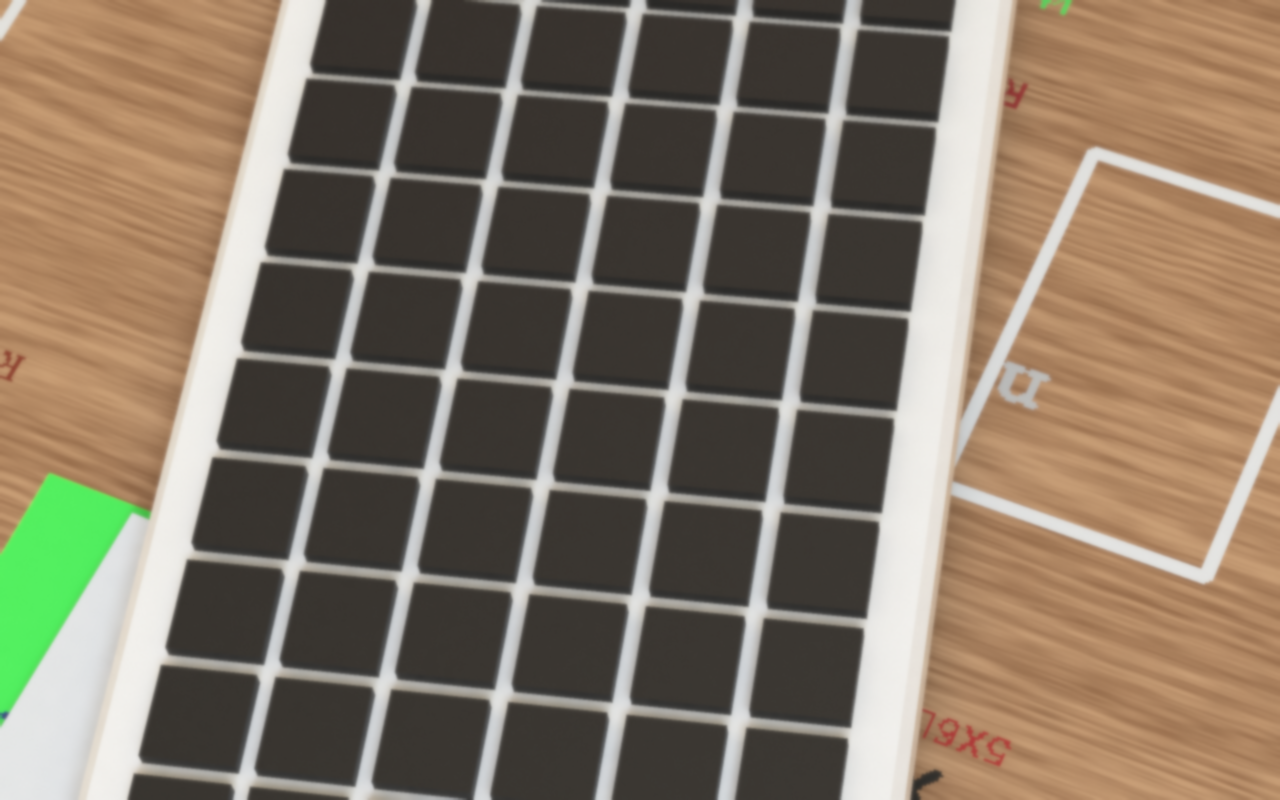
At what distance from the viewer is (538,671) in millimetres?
556

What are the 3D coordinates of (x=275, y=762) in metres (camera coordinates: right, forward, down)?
(-0.057, 0.553, 0.057)

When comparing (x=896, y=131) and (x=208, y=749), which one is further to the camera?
(x=896, y=131)

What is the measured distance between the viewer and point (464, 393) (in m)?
0.583

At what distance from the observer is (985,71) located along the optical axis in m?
0.608

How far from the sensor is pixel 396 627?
56.6cm

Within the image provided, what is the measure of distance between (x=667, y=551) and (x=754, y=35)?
10.1cm

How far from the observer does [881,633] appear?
1.827 ft

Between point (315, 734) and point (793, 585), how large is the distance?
79 millimetres

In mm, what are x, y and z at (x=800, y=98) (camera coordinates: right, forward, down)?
(28, 605, -52)

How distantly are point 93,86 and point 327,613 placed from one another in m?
0.132

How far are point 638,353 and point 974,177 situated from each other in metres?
0.066

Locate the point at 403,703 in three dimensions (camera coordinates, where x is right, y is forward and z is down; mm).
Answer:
(-37, 556, 48)

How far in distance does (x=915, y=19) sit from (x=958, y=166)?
3.0cm

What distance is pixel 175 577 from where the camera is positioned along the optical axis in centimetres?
57.5

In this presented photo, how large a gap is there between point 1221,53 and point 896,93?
0.063m

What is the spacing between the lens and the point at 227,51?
0.647m

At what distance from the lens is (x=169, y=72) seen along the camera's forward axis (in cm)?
64.5

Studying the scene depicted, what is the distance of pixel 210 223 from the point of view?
0.628 m

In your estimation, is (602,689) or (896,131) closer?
(602,689)
